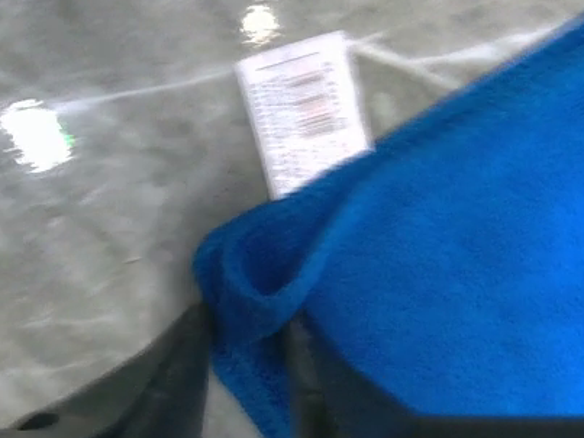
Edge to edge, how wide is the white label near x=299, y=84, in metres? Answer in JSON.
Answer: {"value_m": 0.026}
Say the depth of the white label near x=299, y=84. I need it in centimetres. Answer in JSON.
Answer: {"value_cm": 13.9}
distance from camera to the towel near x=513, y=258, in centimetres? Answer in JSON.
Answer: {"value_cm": 14.4}
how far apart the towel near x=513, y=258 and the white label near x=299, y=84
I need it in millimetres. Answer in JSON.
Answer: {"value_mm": 70}
